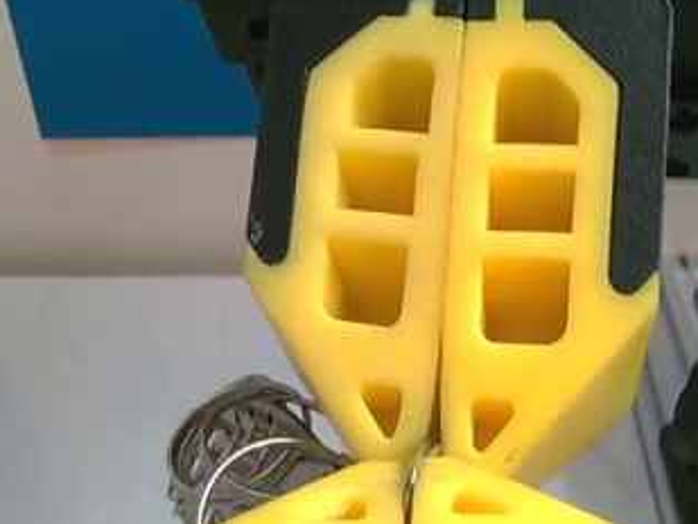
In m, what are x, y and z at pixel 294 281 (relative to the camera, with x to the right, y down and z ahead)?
(-0.006, 0.002, 0.110)

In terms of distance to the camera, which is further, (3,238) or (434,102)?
(3,238)

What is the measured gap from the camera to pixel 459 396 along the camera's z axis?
104mm

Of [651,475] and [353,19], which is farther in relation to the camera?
[651,475]

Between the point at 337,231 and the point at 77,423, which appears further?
the point at 77,423

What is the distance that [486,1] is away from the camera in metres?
0.11

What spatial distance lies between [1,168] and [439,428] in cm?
78.6

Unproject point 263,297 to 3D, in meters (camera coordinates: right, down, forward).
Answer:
(-0.010, 0.004, 0.111)

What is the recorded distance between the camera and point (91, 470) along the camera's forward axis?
2.112 ft

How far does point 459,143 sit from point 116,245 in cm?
77.4

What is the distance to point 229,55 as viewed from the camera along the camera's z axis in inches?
6.08

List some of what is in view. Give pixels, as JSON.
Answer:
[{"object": "keys", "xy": [236, 446]}]

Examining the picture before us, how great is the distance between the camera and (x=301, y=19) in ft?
0.38

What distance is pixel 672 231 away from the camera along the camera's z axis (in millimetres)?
781

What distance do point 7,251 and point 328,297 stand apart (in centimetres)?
82.1

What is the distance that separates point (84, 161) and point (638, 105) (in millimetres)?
750

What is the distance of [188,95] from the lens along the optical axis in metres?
0.75

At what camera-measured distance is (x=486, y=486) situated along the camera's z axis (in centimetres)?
8.5
